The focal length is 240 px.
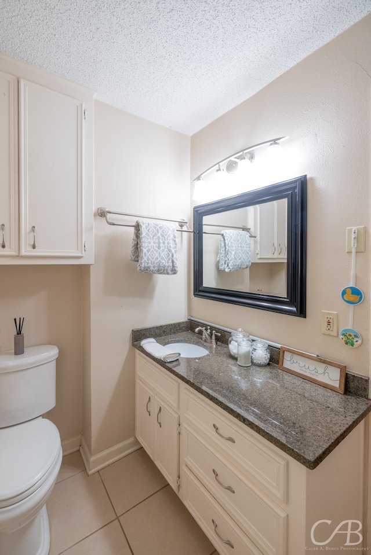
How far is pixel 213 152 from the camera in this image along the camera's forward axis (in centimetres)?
172

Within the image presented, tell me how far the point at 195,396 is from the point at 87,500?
0.97 meters

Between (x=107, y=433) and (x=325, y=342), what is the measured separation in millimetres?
1504

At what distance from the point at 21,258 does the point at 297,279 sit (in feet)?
4.67

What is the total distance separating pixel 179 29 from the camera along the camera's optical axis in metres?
1.07

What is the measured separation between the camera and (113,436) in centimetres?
166

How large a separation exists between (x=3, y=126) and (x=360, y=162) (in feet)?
5.45

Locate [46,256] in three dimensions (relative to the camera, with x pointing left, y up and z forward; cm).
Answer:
(76, 12, 130)

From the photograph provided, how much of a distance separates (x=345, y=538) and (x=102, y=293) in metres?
1.60

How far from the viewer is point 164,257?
1.55m

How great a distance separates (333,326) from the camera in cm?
109

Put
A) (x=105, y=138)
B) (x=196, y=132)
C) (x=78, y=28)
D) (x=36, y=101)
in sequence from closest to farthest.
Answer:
1. (x=78, y=28)
2. (x=36, y=101)
3. (x=105, y=138)
4. (x=196, y=132)

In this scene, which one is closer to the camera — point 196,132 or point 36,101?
point 36,101

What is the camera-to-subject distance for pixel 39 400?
1405 millimetres

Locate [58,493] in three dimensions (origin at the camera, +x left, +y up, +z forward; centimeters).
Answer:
(75, -128, 142)

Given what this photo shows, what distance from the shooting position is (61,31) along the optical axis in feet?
3.55

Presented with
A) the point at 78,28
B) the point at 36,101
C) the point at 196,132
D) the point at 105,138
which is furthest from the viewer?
the point at 196,132

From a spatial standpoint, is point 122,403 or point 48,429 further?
point 122,403

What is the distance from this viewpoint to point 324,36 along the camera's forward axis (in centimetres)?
107

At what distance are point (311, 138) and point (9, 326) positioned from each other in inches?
78.0

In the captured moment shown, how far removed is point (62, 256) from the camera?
135 cm

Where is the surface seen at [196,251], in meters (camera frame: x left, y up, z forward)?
(-0.08, 0.20, 1.86)
